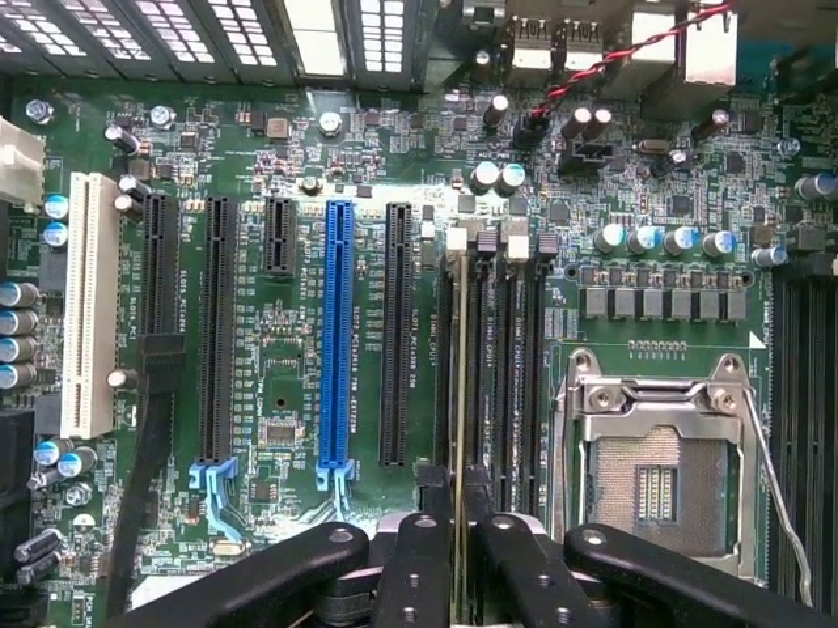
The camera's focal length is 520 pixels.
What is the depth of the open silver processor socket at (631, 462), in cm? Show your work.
Actual span ≈ 7.6 cm
Opposite edges: (554, 459), (757, 467)
Apparent span = √((757 - 554)² + (467 - 459)²) = 203 px
Distance = focal length · actual span / apparent span = 520 · 7.6 / 203 = 19.5 cm
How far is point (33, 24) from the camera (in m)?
0.151
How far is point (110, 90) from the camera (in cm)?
18.1
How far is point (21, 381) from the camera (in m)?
0.172
